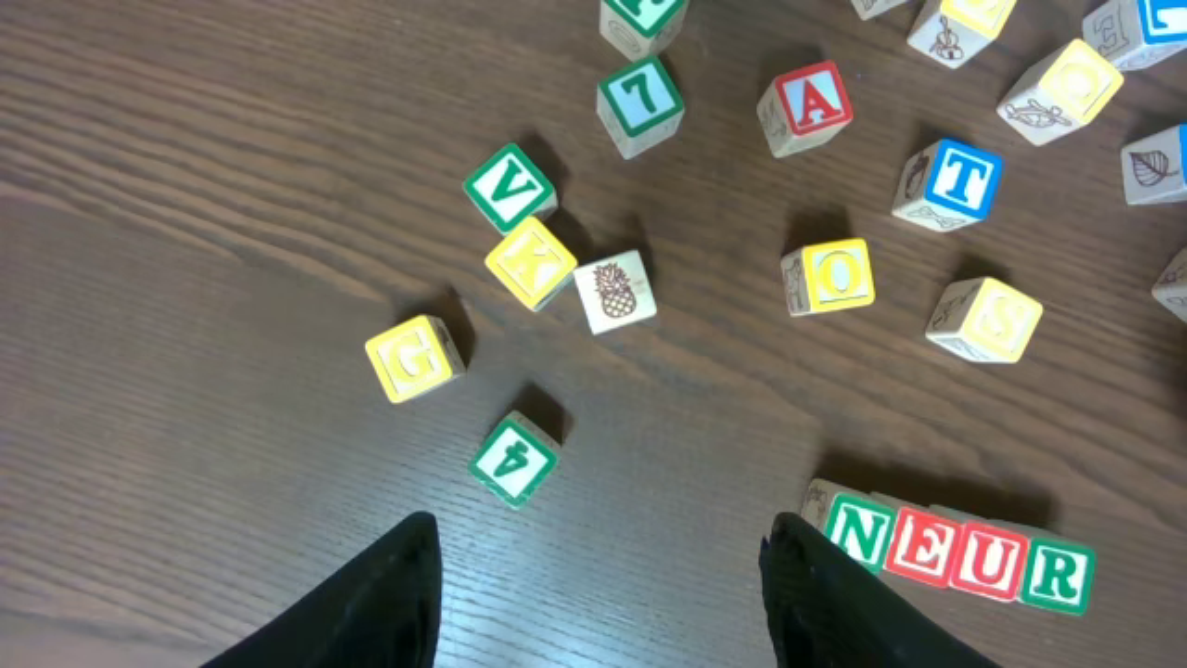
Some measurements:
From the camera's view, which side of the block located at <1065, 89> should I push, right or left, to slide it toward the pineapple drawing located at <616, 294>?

right

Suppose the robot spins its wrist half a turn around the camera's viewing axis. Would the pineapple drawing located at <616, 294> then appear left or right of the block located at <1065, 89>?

right

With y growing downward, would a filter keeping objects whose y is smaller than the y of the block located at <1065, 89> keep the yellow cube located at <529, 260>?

no

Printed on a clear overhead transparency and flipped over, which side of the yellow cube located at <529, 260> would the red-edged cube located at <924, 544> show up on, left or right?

left

